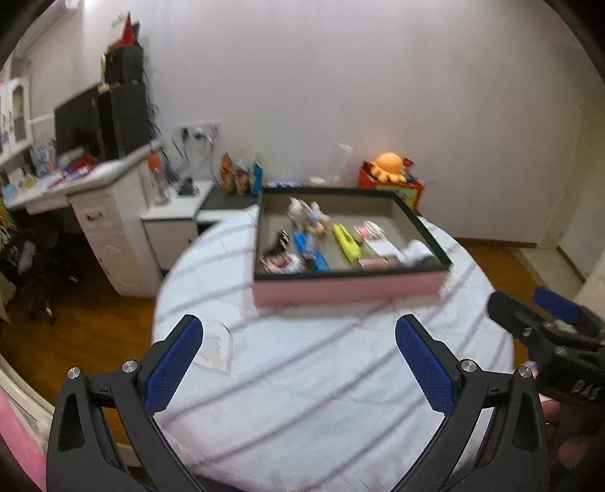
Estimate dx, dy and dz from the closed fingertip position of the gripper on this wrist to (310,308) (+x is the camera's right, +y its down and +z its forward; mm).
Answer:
(17, 41, 162)

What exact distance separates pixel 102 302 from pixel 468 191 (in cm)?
260.9

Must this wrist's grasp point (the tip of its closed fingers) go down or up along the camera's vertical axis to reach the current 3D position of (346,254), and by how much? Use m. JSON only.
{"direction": "up", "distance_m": 0.026}

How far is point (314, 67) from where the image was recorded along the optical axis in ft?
2.984

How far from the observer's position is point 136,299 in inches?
43.07

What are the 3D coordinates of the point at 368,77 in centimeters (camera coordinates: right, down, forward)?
(37.2, -90.1, 93.3)

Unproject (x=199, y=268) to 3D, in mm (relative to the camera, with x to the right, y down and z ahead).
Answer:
(-148, 29, 333)

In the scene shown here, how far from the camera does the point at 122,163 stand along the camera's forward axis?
0.756m

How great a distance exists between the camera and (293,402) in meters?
0.195

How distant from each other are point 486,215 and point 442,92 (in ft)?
3.709

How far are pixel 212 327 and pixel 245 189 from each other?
1.039 metres

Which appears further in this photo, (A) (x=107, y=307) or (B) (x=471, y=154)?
(B) (x=471, y=154)

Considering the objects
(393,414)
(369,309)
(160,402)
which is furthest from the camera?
(369,309)

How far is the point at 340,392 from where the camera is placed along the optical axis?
8.07 inches

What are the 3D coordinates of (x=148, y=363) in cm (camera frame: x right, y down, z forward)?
(-5.5, 4.2, 6.6)

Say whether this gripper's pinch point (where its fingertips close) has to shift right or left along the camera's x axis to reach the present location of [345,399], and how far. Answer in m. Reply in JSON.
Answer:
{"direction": "right", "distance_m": 0.050}

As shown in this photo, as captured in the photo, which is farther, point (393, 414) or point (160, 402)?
point (393, 414)

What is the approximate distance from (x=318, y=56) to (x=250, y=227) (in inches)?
41.06

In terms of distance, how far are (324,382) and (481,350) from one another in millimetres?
230

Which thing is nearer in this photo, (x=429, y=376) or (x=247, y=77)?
(x=429, y=376)

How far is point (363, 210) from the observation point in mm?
475

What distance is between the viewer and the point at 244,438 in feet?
0.526

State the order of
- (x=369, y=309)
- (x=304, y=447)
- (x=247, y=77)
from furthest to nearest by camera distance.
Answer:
1. (x=247, y=77)
2. (x=369, y=309)
3. (x=304, y=447)

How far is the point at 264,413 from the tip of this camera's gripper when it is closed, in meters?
0.138

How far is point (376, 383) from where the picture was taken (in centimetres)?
21.1

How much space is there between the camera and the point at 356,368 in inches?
8.96

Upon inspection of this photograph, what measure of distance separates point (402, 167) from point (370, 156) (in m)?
0.206
